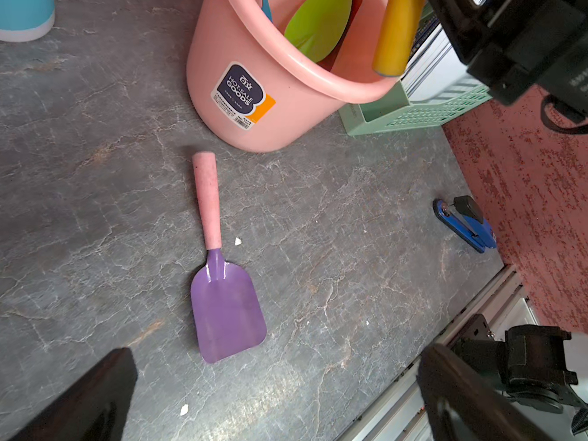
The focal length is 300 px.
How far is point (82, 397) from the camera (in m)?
0.072
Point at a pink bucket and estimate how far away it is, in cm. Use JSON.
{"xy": [261, 92], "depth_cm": 27.8}
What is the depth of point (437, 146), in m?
0.677
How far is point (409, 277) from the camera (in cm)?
49.2
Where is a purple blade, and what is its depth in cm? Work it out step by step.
Pixel: (225, 307)
Opposite edges: (193, 312), (255, 292)
Size in pixels = sqrt((255 - 193)^2 + (312 - 292)^2) = 65 px
Actual size: about 6.8 cm
Depth = focal length * actual size / size in pixels = 300 * 6.8 / 65 = 31.4 cm
